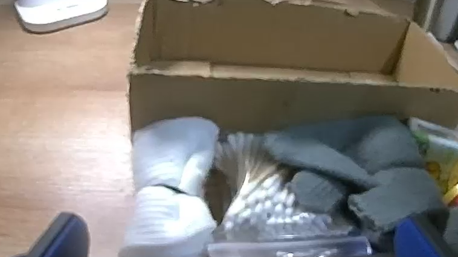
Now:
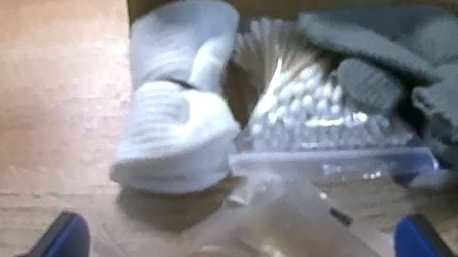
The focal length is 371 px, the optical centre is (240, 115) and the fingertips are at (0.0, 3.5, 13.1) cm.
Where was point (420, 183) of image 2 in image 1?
out of view
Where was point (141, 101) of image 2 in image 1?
[142, 201]
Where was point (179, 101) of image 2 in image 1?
[172, 203]
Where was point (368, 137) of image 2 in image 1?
[316, 230]
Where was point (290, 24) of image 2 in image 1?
[259, 139]
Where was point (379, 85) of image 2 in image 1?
[324, 193]
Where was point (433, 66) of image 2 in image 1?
[371, 174]
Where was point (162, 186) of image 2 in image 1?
out of view
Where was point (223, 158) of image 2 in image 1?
[203, 246]
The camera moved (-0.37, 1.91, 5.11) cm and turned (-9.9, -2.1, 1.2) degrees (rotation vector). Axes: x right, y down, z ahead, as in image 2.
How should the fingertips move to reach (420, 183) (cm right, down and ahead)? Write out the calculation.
In image 1: out of view, so can't triangulate
Depth ~ 15.4 cm
Right of the camera ~ 8.3 cm
Down from the camera ~ 3.1 cm
From the fingertips = (right, down, depth) - fingertips = (8.3, 3.1, 15.4) - (0.0, 3.5, 13.1) = (8.3, -0.4, 2.3) cm
Between the fingers? no
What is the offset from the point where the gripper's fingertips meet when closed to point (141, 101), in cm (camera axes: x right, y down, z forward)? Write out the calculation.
In image 1: (142, 201)
Lens distortion: too large to triangulate
Depth ~ 14.2 cm
Right of the camera = (x - centre x) * depth / focal length = (141 - 240) * 14.2 / 371 = -3.8 cm
Down from the camera = (y - centre y) * depth / focal length = (101 - 115) * 14.2 / 371 = -0.5 cm
From the fingertips = (right, down, depth) - fingertips = (-3.8, -0.5, 14.2) - (0.0, 3.5, 13.1) = (-3.8, -4.0, 1.1) cm
Between the fingers? no
